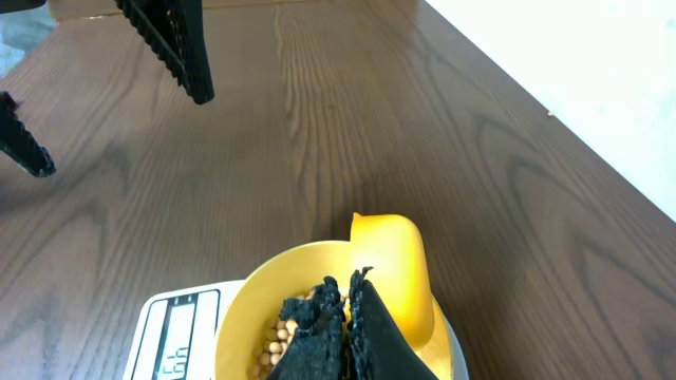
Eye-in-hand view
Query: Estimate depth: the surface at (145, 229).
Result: 13.0 in
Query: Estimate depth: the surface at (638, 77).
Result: 13.6 in
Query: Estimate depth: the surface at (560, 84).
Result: 17.5 in
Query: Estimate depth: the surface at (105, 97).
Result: 19.8 in
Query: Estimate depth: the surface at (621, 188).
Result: 14.2 in
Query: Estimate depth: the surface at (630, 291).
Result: 11.0 in
